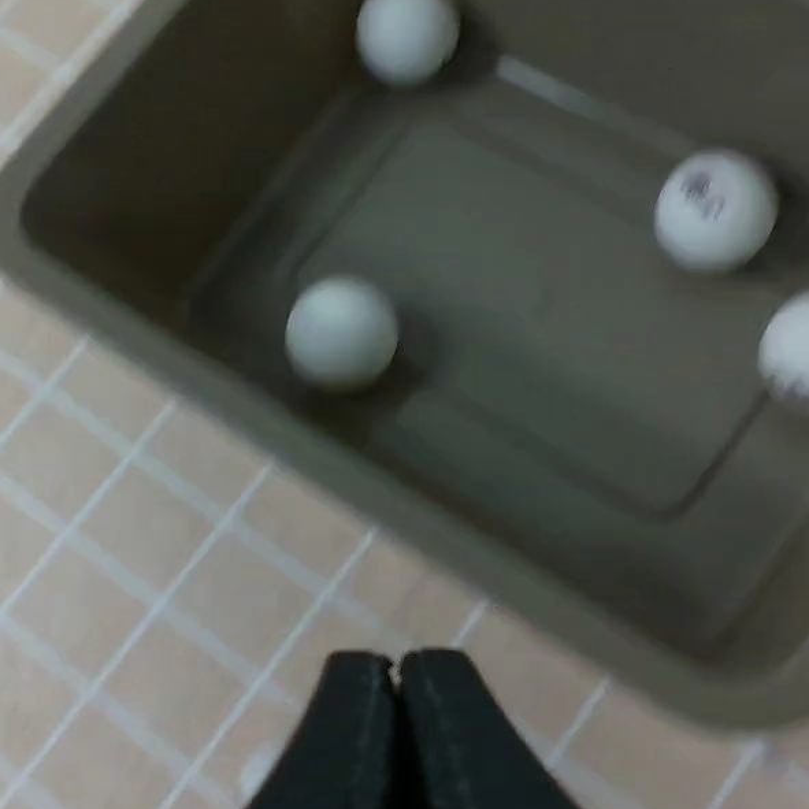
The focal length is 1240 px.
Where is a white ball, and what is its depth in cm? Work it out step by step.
Location: (720, 197)
Edge pixels: (687, 268), (744, 154)
Span in pixels = sqrt((744 - 687)^2 + (268 - 154)^2) = 127 px
Physical span: about 4.2 cm
Depth = focal length * physical span / span in pixels = 1240 * 4.2 / 127 = 41.0 cm
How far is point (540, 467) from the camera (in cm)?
43.4
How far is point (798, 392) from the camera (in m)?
0.397
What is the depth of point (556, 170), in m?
0.473
